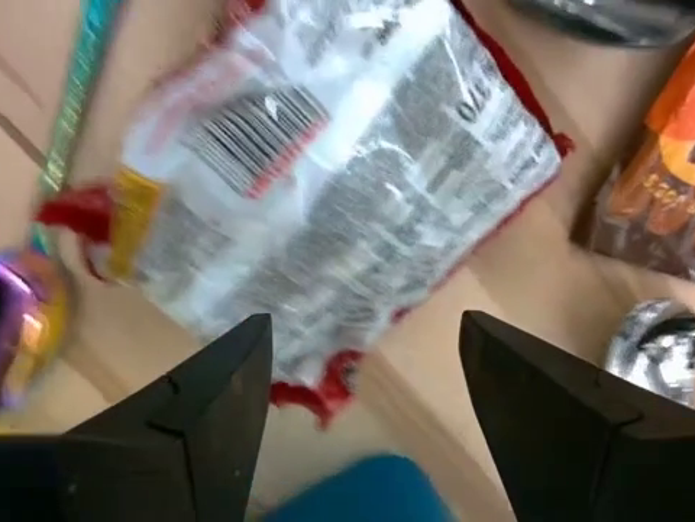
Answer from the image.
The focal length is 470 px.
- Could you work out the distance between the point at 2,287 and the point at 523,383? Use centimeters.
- 15.0 centimeters
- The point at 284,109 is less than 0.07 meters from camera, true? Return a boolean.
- false
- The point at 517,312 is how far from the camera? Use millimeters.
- 178 millimeters
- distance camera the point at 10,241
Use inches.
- 5.9 inches
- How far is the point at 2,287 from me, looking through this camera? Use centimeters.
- 14.1 centimeters
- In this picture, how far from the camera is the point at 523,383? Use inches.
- 3.3 inches
